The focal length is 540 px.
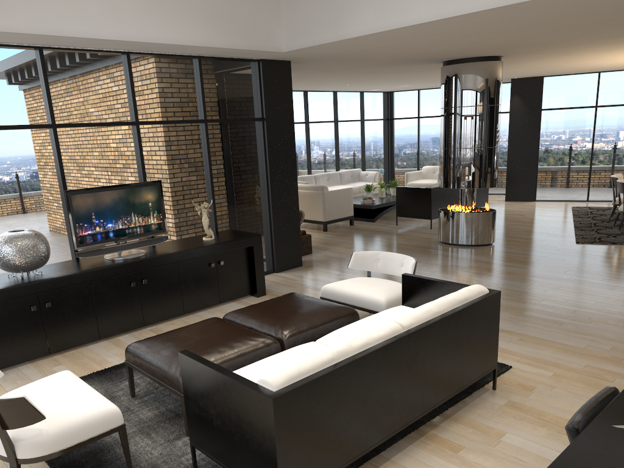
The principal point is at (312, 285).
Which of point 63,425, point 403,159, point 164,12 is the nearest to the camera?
point 63,425

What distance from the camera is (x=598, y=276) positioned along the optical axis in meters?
6.46

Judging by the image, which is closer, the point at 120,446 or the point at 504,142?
the point at 120,446

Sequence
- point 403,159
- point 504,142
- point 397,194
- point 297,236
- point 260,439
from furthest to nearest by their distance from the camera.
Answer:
1. point 403,159
2. point 504,142
3. point 397,194
4. point 297,236
5. point 260,439

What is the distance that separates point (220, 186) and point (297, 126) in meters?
6.37

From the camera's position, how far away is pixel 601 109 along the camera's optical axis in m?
11.5

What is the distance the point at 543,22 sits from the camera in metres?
5.13

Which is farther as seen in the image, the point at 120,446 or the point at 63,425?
the point at 120,446

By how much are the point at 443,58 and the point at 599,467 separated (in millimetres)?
7316

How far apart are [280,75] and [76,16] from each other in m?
2.80

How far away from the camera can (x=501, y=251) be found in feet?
26.1

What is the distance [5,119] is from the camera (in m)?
4.93

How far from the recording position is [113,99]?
5.57 meters

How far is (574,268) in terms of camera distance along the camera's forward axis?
271 inches

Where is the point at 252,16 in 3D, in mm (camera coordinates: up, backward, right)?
(2905, -5802, -641)

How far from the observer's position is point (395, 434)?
11.0ft

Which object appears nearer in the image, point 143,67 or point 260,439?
point 260,439

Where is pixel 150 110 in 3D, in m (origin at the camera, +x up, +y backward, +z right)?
(1.91, -5.86, -1.76)

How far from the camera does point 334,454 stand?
2723 mm

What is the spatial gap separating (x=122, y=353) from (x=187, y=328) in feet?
3.85

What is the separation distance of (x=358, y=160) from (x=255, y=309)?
10.4 metres

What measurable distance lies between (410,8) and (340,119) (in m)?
8.69

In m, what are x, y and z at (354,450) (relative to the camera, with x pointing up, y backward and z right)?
(-0.87, -2.83, 0.22)
